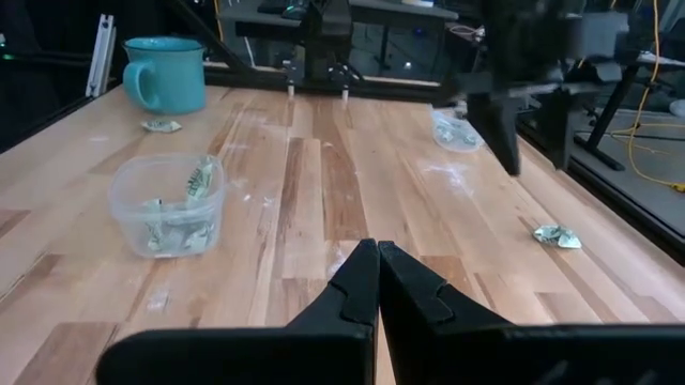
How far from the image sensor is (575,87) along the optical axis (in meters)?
0.32

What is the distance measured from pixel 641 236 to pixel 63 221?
595 millimetres

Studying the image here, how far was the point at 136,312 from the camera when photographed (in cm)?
23.7

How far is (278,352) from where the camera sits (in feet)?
0.12

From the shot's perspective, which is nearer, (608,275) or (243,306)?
(243,306)

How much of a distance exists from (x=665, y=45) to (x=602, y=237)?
4541mm

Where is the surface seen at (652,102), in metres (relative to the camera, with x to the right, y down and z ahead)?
(3.463, -1.050, 3.912)

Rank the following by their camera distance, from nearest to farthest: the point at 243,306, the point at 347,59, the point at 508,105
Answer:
the point at 243,306, the point at 508,105, the point at 347,59

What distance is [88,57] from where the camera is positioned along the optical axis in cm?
64.9

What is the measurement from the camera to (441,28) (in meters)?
1.22

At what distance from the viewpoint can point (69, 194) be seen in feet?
1.12

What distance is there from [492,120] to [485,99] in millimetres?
22

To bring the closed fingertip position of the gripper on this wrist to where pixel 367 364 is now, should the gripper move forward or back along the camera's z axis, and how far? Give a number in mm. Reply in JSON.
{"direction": "back", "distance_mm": 71}

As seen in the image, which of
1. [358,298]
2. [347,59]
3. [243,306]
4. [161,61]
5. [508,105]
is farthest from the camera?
[347,59]

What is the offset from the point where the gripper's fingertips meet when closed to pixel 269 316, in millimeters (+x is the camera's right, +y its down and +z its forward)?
(-67, 69, 138)

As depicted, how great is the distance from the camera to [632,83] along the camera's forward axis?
117.67 inches

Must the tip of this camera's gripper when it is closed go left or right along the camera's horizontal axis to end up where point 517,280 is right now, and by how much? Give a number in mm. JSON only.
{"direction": "right", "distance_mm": 140}

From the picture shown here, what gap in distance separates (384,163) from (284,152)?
0.452 feet

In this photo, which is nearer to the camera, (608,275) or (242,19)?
(608,275)

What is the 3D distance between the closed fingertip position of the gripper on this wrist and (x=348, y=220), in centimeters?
24.7

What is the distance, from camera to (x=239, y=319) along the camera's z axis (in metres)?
0.24

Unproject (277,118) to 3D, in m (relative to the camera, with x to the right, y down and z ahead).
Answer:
(-0.117, -0.126, 0.572)

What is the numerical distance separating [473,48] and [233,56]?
2.48 metres

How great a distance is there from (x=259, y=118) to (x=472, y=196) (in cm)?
35.1

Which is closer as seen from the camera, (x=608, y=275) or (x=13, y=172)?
(x=608, y=275)

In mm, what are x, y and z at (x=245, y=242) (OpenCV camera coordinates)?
(-92, 43, 310)

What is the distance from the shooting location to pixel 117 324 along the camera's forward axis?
0.23 meters
